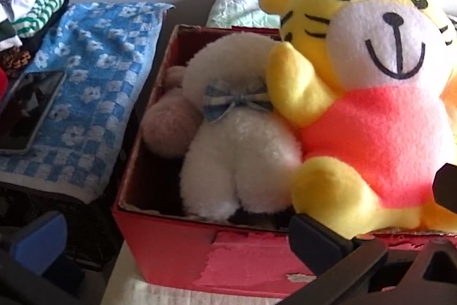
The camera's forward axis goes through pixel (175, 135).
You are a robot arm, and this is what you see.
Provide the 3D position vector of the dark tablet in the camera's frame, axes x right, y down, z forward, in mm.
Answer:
(-221, -30, 450)
